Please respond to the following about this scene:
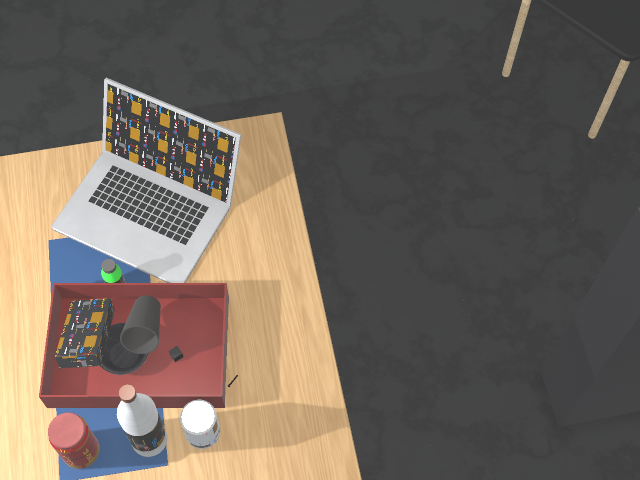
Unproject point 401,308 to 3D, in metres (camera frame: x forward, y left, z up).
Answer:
(3.206, -0.258, -0.216)

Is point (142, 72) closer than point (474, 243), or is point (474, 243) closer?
point (474, 243)

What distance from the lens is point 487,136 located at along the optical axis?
350.9 centimetres

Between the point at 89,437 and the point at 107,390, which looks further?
the point at 107,390

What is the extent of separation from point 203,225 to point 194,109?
4.145 feet

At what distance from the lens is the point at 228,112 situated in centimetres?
354.3

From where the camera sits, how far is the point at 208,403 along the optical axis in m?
2.069

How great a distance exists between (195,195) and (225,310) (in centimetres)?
34.2

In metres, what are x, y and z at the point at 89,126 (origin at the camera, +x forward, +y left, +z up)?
(3.509, 0.797, 0.393)

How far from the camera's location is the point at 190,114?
89.46 inches

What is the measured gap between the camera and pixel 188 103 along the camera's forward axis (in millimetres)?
3559

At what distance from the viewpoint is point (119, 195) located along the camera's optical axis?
2402mm

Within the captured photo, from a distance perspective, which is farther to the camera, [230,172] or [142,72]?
[142,72]

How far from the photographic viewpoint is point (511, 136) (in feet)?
11.517

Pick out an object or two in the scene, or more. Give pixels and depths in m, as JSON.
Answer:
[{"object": "jar", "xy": [73, 440], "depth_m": 1.987}, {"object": "cup", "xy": [142, 326], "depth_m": 2.113}]

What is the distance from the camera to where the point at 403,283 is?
127.82 inches

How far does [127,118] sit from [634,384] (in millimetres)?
1533

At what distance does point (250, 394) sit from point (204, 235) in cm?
39.9
